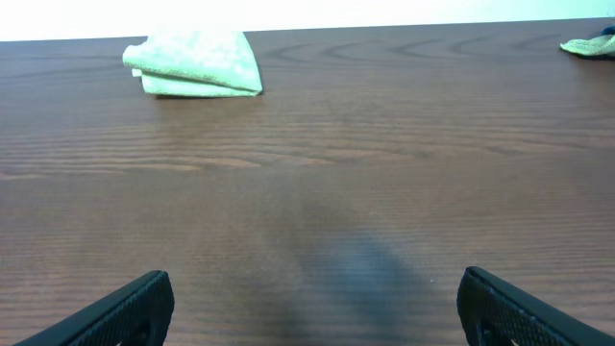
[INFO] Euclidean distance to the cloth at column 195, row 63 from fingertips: 0.35 m.
